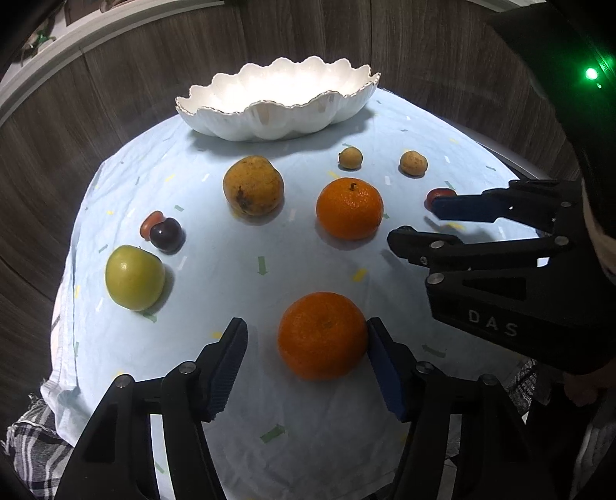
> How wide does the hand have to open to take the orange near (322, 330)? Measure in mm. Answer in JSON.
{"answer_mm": 41}
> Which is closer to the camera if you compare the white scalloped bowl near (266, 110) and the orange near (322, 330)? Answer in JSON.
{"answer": "orange"}
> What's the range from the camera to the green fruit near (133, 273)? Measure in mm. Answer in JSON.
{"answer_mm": 124}
